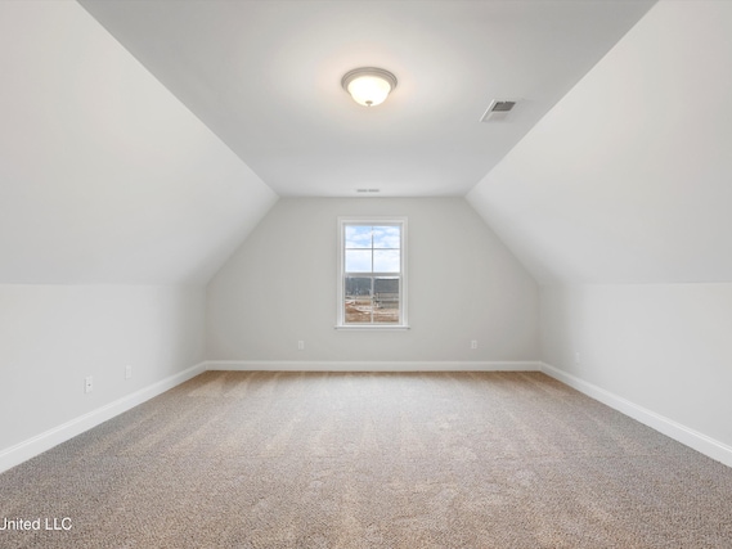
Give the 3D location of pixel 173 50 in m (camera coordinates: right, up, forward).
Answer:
(-1.00, 1.16, 2.16)

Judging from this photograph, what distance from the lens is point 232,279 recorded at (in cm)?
556

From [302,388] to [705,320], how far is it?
3.62 m

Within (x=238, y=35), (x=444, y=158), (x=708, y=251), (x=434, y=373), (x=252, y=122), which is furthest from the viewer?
(x=434, y=373)

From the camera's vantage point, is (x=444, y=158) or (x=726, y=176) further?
(x=444, y=158)

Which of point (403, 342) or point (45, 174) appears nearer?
point (45, 174)

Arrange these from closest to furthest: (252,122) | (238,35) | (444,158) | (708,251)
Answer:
1. (238,35)
2. (708,251)
3. (252,122)
4. (444,158)

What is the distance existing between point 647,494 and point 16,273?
3.87 metres

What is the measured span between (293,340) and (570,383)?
3.41 metres

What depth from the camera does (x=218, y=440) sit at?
9.99ft

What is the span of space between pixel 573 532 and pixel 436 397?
234cm

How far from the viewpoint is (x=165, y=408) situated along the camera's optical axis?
386 cm

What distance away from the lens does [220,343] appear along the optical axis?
5.56 metres

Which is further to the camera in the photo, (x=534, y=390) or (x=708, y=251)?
(x=534, y=390)

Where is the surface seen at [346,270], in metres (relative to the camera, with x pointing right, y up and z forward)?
(-0.26, 0.05, 5.65)

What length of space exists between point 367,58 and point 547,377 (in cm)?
439

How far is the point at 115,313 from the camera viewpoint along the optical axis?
3.69 m

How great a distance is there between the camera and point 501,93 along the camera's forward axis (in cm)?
261

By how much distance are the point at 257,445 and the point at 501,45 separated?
2911 mm

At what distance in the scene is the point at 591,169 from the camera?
9.58 feet

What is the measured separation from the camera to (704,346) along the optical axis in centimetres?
284

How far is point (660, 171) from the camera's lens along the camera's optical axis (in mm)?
2399

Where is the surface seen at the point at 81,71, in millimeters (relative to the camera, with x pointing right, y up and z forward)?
(-1345, 962, 1983)
